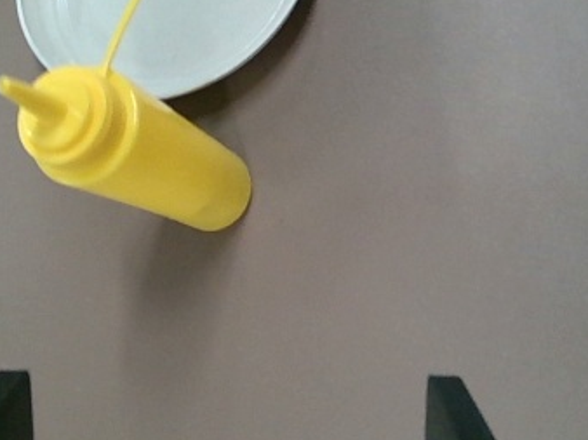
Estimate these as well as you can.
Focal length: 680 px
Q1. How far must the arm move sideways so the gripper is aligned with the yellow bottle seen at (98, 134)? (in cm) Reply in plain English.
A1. Roughly 5.3cm left.

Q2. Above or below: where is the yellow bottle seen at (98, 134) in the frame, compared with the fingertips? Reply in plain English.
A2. In the frame, the yellow bottle seen at (98, 134) is above the fingertips.

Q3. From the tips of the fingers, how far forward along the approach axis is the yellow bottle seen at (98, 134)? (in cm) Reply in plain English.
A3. Approx. 8.6cm.

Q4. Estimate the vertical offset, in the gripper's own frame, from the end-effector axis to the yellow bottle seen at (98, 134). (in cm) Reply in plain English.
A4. Estimate: 5.4cm up.

